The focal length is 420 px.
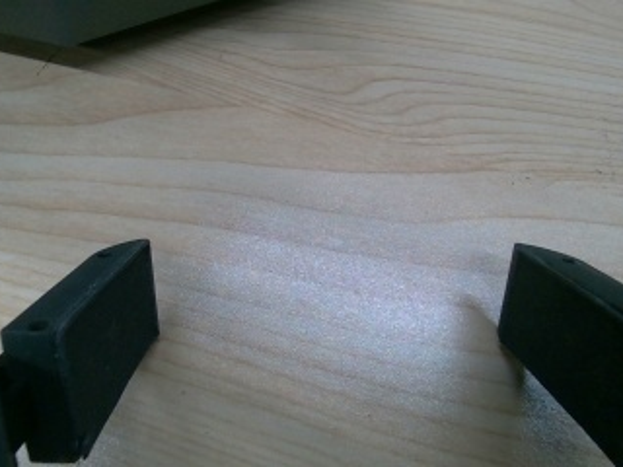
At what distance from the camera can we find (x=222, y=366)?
0.216 feet

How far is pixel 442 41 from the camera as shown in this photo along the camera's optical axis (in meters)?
0.107

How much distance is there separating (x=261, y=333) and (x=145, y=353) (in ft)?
0.060

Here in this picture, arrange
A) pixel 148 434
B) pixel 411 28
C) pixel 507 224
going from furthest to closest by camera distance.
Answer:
pixel 411 28 > pixel 507 224 > pixel 148 434

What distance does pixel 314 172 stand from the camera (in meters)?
0.085

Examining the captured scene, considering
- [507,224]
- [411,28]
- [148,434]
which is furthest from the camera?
[411,28]

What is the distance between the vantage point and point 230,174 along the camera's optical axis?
0.084 m

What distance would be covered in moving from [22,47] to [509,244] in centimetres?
11.7

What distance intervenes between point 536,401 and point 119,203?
79 mm

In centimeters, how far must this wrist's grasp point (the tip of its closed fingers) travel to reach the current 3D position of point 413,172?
3.8

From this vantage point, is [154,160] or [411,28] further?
[411,28]

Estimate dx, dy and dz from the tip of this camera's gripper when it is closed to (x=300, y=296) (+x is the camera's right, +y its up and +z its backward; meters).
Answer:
(-0.005, -0.002, 0.040)

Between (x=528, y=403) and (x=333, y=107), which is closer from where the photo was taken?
(x=528, y=403)

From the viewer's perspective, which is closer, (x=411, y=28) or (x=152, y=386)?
(x=152, y=386)

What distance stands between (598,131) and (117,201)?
10.3 cm

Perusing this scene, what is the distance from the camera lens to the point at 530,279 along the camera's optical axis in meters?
0.059

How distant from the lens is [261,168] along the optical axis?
8.5 centimetres

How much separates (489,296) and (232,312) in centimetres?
4.4

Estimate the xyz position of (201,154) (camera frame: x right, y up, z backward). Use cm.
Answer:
(-2.3, 1.6, -8.6)

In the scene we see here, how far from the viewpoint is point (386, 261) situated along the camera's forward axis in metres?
0.077

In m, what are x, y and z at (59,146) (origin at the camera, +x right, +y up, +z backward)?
(-0.052, 0.018, -0.084)

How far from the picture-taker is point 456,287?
7.5 centimetres

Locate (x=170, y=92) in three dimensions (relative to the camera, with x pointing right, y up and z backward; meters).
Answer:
(-0.032, 0.032, -0.093)

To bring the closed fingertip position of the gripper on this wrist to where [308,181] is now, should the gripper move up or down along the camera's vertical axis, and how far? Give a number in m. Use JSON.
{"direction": "up", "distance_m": 0.019}

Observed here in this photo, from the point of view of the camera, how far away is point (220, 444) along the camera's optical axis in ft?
0.199

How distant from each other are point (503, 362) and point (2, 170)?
99 millimetres

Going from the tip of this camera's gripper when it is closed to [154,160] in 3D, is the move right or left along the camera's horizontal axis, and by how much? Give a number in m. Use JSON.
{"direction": "left", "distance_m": 0.035}
